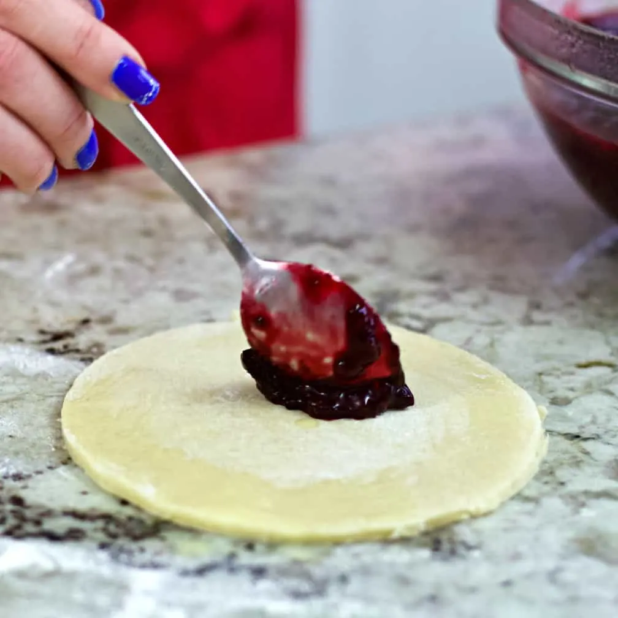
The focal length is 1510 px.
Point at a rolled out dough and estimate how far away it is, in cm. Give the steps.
Position in the image: (299, 460)
Edges: (62, 422), (540, 456)
Apparent size = sqrt((540 - 62)**2 + (456 - 422)**2) = 479 px
Physical size ~ 12.8 cm
Distance from the camera = focal length * physical size / apparent size = 1510 * 12.8 / 479 = 40.4 cm
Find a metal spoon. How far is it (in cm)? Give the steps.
Position in the image: (257, 274)
Edges: (81, 86), (331, 373)
Apparent size = sqrt((331 - 81)**2 + (373 - 86)**2) = 381 px
Physical size ~ 10.6 cm
Distance from the camera = focal length * physical size / apparent size = 1510 * 10.6 / 381 = 42.0 cm
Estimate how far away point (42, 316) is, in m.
0.49
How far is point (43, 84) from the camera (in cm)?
42.4
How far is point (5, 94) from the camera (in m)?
0.43
